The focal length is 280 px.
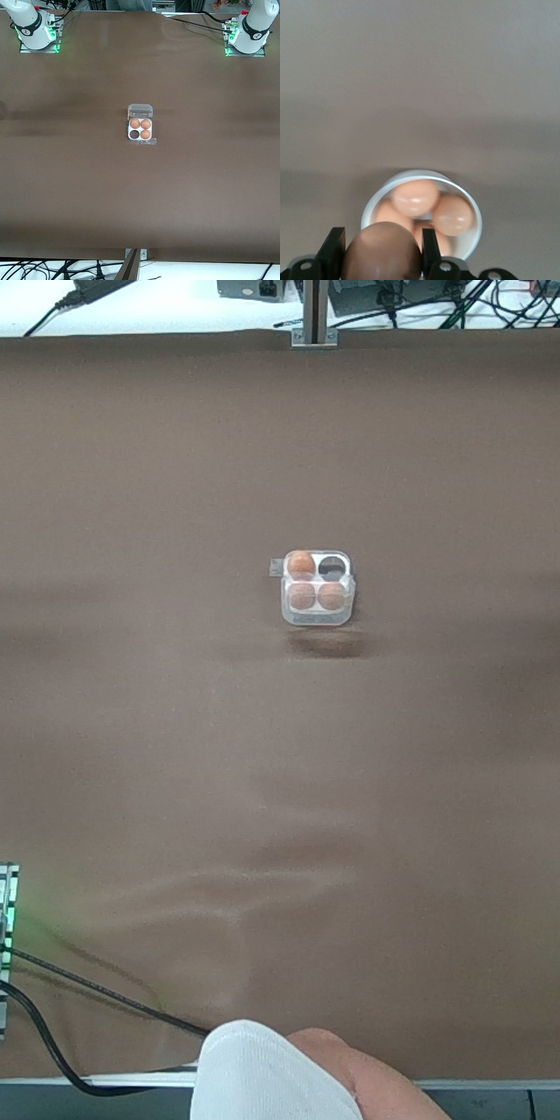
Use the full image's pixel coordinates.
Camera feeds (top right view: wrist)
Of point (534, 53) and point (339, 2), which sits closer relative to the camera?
point (339, 2)

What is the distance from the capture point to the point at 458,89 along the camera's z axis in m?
0.285

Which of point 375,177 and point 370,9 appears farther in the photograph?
point 375,177

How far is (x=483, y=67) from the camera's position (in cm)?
28.0

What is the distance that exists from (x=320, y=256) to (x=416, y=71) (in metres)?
0.201

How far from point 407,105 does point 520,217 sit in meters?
0.190

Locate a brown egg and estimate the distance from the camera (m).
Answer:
(381, 264), 0.138 m

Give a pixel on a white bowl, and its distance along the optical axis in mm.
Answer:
(381, 195), 284 mm

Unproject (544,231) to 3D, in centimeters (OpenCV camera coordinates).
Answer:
(15.1, 11.1, 34.2)

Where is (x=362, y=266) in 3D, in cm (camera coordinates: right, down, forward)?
(-2.9, 6.5, 13.8)

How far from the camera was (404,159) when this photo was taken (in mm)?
303

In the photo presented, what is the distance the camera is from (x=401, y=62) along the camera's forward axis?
0.273 metres

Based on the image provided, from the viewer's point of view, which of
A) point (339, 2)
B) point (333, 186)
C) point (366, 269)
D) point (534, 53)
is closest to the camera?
point (366, 269)

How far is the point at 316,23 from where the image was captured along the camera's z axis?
25.7 centimetres

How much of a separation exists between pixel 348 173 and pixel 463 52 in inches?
6.95

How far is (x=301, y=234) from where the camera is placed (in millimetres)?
322

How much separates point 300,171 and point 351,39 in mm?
153

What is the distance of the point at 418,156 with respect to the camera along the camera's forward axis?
0.303 m

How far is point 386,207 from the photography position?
0.932 ft
